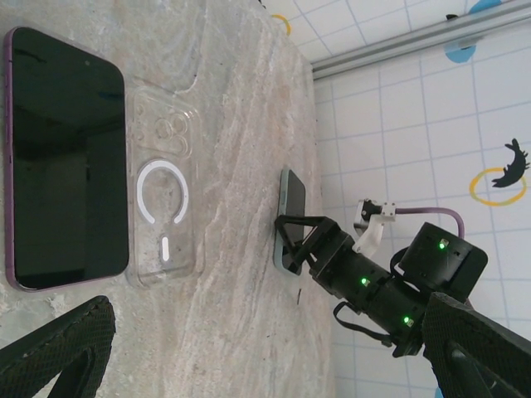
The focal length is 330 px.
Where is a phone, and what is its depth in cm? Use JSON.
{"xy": [67, 225], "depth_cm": 19.0}
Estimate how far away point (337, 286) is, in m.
0.39
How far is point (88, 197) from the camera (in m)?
0.20
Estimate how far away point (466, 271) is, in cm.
31.9
